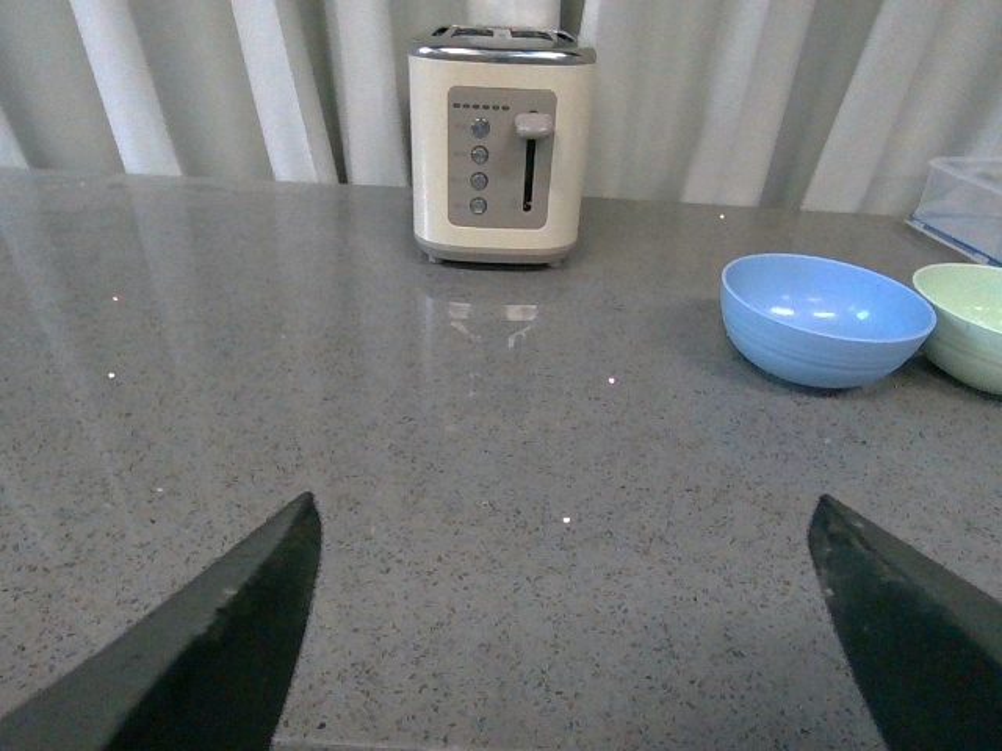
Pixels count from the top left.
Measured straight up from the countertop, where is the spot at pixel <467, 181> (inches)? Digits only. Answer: 3.4
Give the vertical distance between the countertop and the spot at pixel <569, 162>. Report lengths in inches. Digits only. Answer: 4.0
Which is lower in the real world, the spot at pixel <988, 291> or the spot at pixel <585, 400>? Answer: spot at pixel <585, 400>
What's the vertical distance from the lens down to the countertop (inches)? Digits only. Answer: 8.5
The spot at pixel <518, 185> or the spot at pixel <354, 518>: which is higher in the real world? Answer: spot at pixel <518, 185>
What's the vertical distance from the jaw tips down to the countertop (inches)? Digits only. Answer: 5.7
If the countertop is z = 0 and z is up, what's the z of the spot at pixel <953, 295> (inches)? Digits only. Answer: 1.3
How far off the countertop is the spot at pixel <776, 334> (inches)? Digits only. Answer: 1.9
